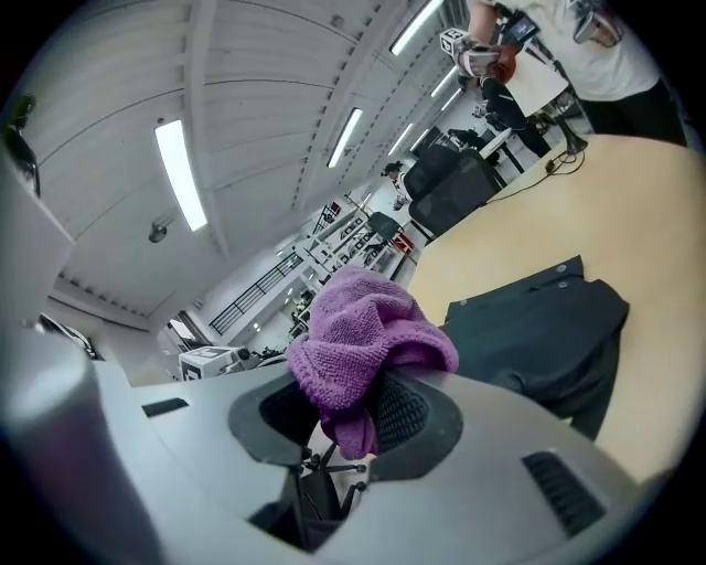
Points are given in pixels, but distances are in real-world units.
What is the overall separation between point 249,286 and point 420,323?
507.7cm

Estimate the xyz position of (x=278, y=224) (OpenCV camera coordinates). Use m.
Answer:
(-1.519, -1.144, 3.337)

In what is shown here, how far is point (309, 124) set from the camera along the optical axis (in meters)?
2.023

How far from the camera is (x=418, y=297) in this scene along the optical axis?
0.597 m

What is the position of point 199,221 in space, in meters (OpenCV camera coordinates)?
(-1.656, -0.624, 1.417)

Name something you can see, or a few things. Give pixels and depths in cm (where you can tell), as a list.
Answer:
- cloth (364, 332): 8.2 cm
- backpack (541, 326)

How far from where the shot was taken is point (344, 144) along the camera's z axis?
2459 millimetres

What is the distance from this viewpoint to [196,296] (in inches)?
104.43

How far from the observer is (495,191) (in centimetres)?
63.5

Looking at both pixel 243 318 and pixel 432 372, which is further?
pixel 243 318

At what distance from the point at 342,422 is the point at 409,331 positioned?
65 mm

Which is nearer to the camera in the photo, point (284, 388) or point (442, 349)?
point (284, 388)

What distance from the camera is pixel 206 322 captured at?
3802 mm

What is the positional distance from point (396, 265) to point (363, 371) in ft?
13.535

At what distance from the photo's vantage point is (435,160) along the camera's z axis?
73.3 cm

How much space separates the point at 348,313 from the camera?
8.8 centimetres

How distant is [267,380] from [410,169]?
42.72 inches

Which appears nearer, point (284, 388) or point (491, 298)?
point (284, 388)
